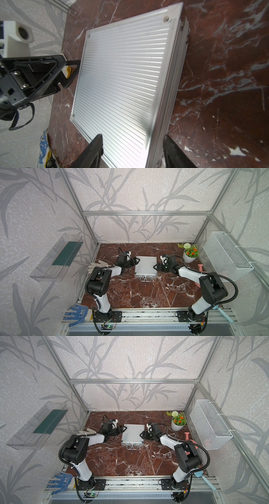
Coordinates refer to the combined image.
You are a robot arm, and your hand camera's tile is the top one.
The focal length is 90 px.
(1) whats the distance gripper tips -> the ribbed lid @ (120,79)
Use centimetres. Leave out the unit.
Solution: 7.3
